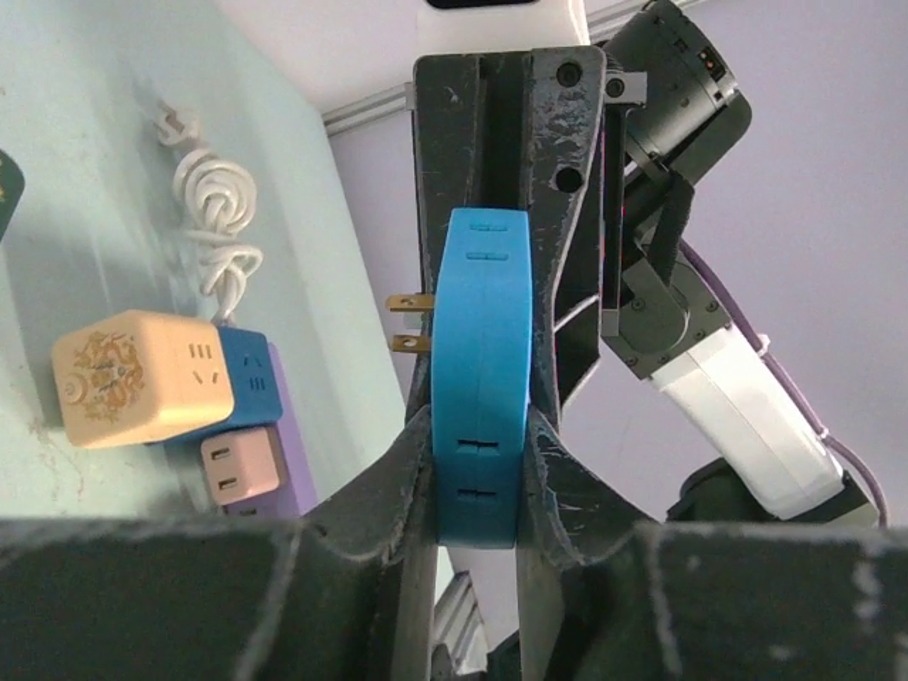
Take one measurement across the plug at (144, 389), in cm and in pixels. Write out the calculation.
True size ≈ 6.3 cm
Edges: (128, 311), (155, 440)
Size in pixels = sqrt((155 - 128)^2 + (440 - 311)^2) = 132 px
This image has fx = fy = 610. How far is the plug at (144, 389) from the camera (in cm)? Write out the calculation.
Depth = focal length * true size / size in pixels = 610 * 6.3 / 132 = 29.1 cm
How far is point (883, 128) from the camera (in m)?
0.852
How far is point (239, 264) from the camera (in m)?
0.441
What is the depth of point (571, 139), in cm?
17.3
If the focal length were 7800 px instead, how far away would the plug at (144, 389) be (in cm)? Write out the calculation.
Depth = focal length * true size / size in pixels = 7800 * 6.3 / 132 = 372.3 cm
